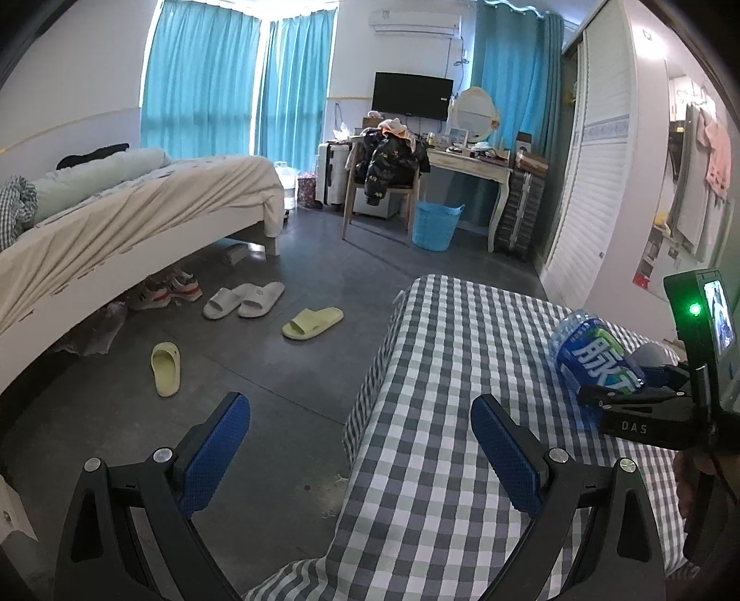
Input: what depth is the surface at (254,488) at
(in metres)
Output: Approx. 0.57 metres.
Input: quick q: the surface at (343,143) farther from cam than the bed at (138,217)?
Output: Yes.
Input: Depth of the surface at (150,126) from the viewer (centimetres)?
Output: Approx. 158 centimetres.
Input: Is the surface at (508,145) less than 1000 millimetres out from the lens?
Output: No.
